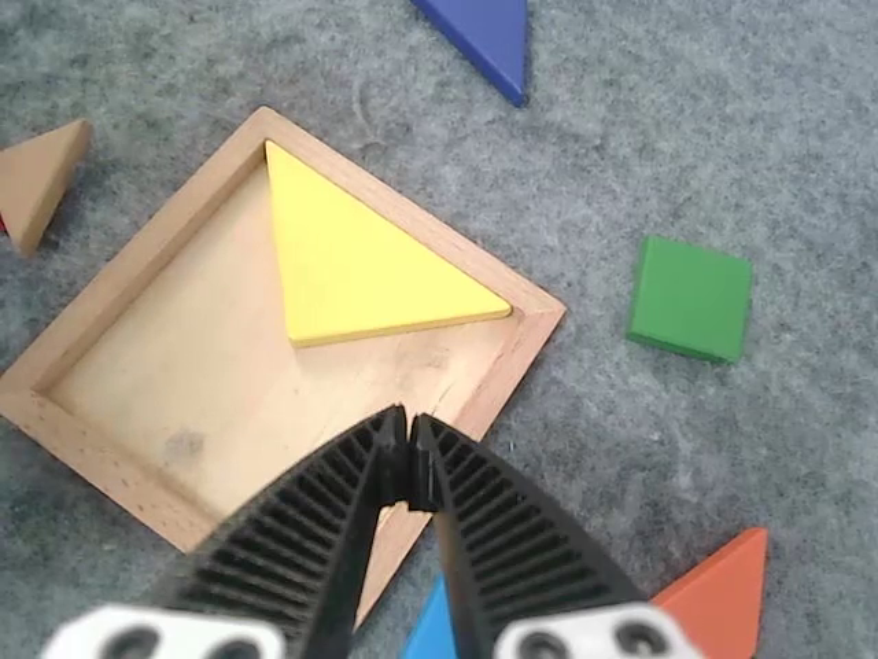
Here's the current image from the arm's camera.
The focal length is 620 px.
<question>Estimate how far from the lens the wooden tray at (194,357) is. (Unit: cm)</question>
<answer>18.8 cm.</answer>
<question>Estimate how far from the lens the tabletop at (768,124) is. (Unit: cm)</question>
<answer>23.5 cm.</answer>
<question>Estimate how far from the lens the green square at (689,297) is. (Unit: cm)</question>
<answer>20.1 cm.</answer>
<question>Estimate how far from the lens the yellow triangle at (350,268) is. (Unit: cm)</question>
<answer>19.3 cm.</answer>
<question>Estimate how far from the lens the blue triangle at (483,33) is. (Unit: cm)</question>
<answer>22.5 cm.</answer>
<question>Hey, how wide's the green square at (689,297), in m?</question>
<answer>0.038 m.</answer>
